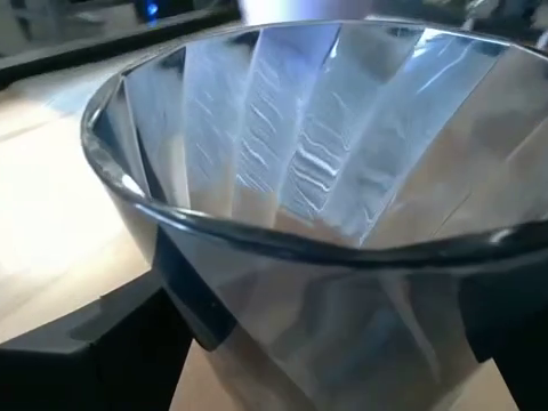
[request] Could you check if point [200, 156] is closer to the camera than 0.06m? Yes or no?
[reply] no
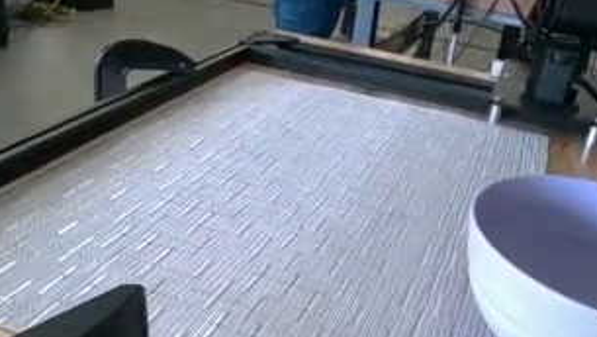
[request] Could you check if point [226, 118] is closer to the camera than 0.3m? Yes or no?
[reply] no
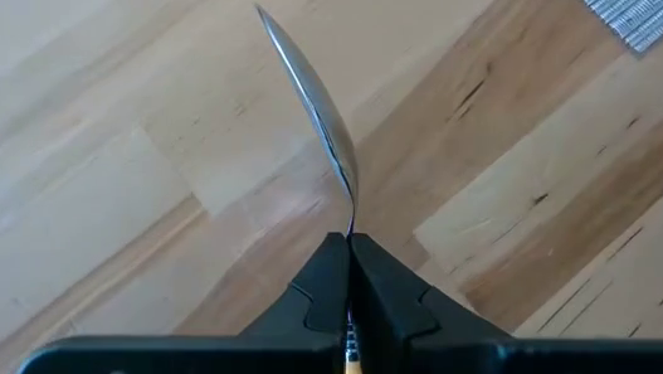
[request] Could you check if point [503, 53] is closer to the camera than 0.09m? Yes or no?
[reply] no
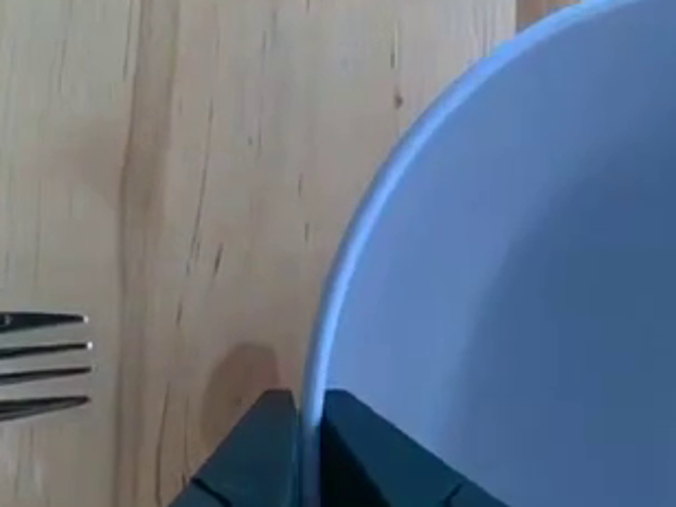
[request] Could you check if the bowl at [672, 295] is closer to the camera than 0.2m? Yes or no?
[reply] yes
